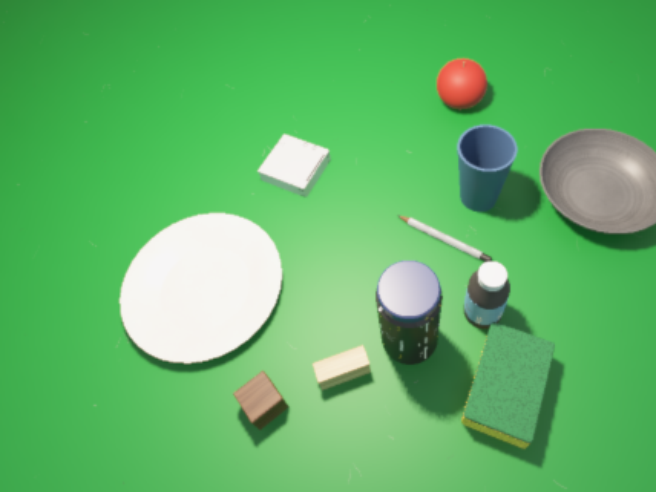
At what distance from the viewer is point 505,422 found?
0.590m

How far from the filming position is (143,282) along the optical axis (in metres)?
0.763

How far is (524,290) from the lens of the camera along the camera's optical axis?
2.285ft

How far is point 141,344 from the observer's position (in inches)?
28.04

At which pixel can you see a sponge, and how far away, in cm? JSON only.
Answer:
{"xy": [509, 385], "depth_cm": 60.7}

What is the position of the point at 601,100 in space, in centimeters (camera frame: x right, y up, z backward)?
(43.2, 22.9, -82.6)

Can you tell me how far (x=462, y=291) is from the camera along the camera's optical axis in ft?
2.321

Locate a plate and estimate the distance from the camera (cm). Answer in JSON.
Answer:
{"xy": [201, 287], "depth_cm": 75.7}

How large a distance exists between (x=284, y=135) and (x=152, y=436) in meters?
0.441

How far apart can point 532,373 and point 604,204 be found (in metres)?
0.281

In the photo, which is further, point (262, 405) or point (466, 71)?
point (466, 71)

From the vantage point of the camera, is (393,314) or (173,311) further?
(173,311)

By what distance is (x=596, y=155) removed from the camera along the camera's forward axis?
76.5 cm

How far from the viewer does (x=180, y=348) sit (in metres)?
0.708

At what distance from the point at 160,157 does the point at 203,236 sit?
182 mm

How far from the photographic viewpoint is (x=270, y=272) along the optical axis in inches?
29.17

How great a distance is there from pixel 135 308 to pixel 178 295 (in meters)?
0.054

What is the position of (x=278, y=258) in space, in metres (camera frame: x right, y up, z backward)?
(-0.065, -0.015, -0.744)

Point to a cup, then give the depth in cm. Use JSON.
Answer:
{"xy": [483, 155], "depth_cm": 73.3}

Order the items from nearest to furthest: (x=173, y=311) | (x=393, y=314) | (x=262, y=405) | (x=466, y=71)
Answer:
(x=393, y=314) → (x=262, y=405) → (x=173, y=311) → (x=466, y=71)

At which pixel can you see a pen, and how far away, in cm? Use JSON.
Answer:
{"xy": [446, 239], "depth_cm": 73.6}
